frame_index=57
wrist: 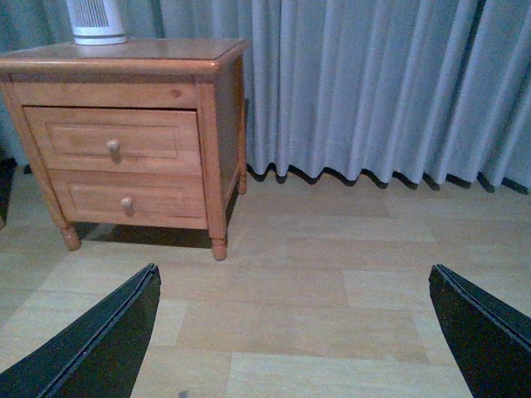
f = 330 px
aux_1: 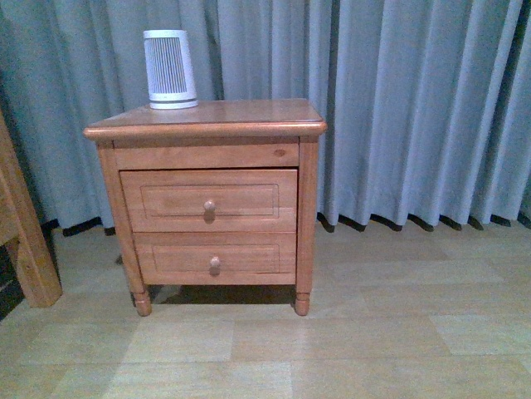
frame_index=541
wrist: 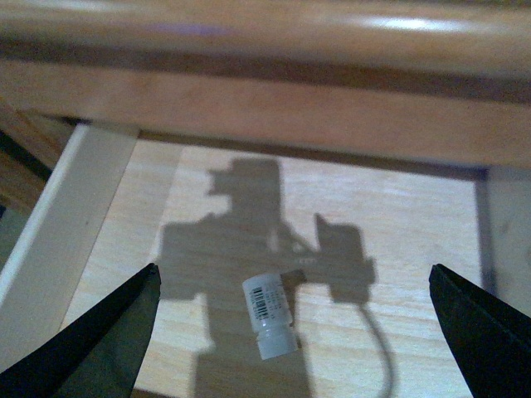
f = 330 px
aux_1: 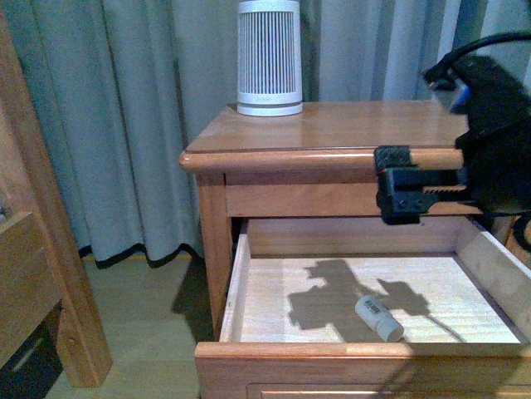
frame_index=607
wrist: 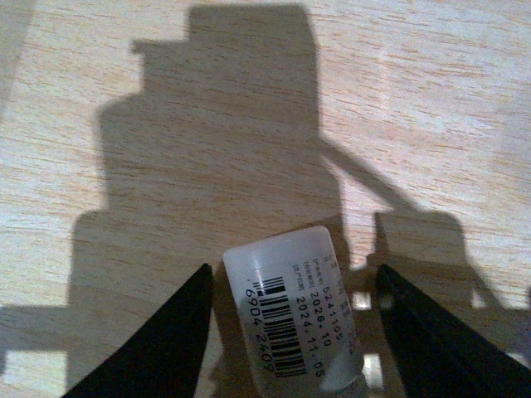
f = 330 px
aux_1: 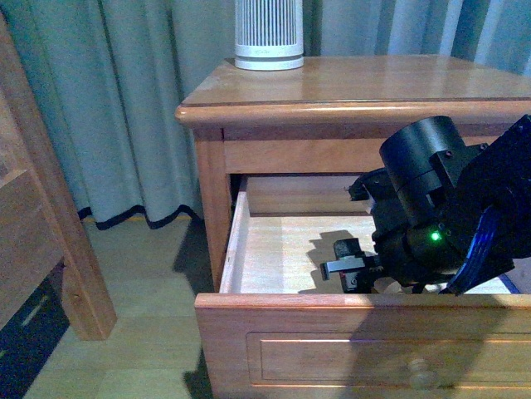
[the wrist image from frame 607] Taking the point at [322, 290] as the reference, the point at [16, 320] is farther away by 1.0 inches.
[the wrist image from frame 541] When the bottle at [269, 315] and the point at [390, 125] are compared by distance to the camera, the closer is the point at [390, 125].
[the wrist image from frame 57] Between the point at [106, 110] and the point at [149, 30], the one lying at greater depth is the point at [149, 30].
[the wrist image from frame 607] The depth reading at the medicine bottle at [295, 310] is 3.1 inches.
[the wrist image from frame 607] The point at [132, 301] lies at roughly 4.1 inches from the camera.
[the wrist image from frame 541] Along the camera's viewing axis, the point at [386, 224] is 11.1 inches out.
